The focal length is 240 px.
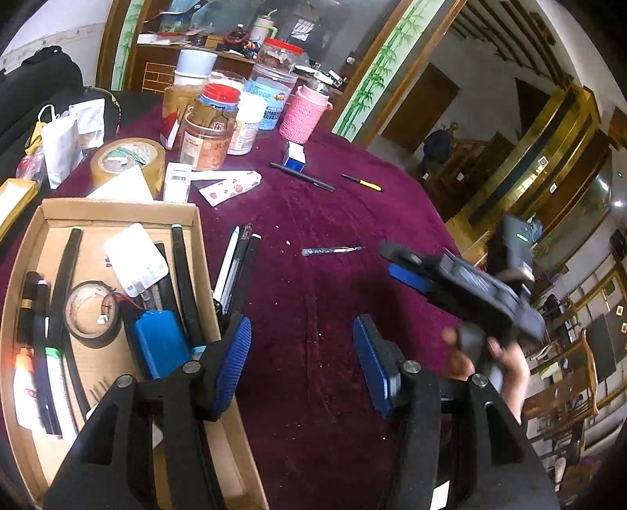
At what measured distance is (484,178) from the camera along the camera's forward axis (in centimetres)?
278.9

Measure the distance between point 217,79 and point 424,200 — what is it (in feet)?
2.341

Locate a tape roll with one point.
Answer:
(92, 314)

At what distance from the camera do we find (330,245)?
0.367 meters

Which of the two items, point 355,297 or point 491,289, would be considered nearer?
point 491,289

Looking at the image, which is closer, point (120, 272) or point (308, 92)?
point (120, 272)

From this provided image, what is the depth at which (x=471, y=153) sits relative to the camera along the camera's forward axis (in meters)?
2.813

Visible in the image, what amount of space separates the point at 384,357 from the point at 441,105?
18.120ft

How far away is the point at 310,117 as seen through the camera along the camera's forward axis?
50.1 cm

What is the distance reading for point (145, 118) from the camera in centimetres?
35.8

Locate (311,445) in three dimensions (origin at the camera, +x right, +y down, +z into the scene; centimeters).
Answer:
(0.0, 18.0, 17.7)

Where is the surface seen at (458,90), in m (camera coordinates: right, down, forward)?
(3.059, -3.384, 3.455)

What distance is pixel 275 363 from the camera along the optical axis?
0.717 feet

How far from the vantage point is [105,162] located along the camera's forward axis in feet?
0.678

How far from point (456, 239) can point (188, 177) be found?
2.391 metres

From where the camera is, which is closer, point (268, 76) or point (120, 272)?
point (120, 272)

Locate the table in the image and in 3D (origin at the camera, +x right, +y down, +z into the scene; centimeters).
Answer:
[333, 220], at (3.5, -6.0, 41.4)

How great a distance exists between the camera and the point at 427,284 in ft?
0.805

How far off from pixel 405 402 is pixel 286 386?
174 mm

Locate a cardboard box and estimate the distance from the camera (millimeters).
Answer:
(117, 214), 194 millimeters
